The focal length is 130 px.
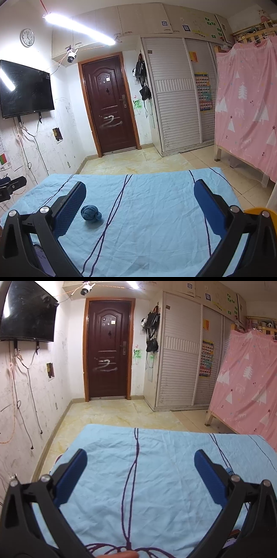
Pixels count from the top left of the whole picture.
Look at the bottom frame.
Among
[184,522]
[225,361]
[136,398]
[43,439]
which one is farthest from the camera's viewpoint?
[136,398]

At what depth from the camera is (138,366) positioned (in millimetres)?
2323

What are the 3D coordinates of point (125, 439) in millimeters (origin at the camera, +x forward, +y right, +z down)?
(291, -28, 43)

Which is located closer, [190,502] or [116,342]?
[190,502]

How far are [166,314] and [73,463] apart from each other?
6.890 feet

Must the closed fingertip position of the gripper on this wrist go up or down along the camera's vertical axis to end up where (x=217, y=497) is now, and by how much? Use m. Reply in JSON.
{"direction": "down", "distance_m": 0.020}

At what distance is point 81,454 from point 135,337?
2442 mm

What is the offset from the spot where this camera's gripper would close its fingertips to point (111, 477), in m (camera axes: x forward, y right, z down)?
(0.069, -0.047, 0.065)

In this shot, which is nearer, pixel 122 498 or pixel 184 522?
pixel 184 522

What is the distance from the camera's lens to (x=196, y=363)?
191.1cm

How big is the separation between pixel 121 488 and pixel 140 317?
254.6 centimetres

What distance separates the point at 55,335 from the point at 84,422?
4.288ft

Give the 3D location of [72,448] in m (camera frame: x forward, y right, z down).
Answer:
(0.246, -0.137, 0.062)

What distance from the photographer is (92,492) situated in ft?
0.55

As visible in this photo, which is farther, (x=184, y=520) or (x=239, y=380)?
(x=239, y=380)

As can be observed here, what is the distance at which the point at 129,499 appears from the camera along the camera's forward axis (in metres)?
0.17

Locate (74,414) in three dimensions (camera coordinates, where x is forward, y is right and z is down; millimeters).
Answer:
(1943, -1020, -75)

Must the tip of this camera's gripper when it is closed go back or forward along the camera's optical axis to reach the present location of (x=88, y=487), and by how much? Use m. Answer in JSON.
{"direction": "forward", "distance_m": 0.043}

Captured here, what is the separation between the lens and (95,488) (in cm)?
17.6

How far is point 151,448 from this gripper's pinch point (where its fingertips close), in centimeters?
14.5

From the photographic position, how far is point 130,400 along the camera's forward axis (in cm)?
255.2

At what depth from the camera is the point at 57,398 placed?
1599mm

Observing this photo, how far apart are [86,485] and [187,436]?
254 millimetres

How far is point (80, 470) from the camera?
3.77 inches

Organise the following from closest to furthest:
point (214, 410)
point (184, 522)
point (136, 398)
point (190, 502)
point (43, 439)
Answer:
point (184, 522) → point (190, 502) → point (43, 439) → point (214, 410) → point (136, 398)

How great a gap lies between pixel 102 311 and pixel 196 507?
265.7 centimetres

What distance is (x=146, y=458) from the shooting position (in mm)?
245
